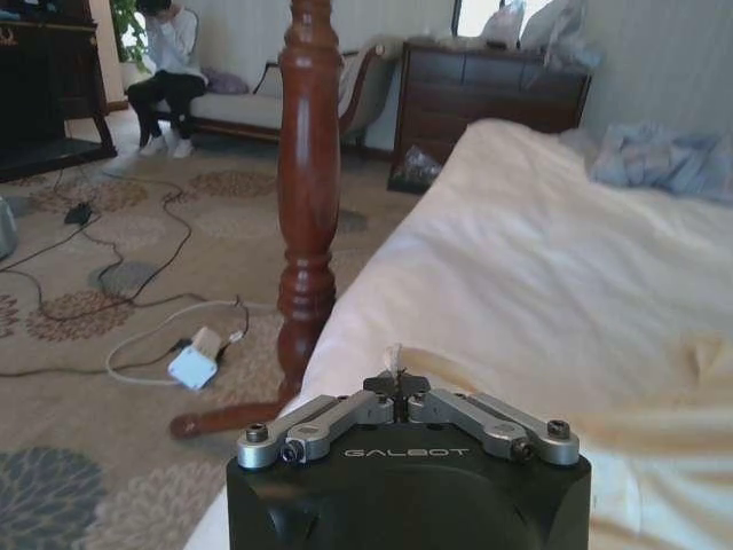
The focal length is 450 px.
pixel (56, 60) or pixel (175, 61) nearer to camera
Reply in plain English.
I'd say pixel (56, 60).
pixel (113, 76) or pixel (569, 311) nearer to camera
Reply in plain English.
I'd say pixel (569, 311).
pixel (529, 96) or pixel (225, 146) nearer to camera
Reply in plain English.
I'd say pixel (529, 96).
Pixel (189, 122): more than 1 meter from the lens or not? (Y/N)
Y
Say how far pixel (175, 61) is from pixel (569, 311). Reply in plain English.
About 3.49 meters.
How far is pixel (189, 122) away from pixel (529, 96)? Reply in plain English.
The distance is about 2.32 meters.
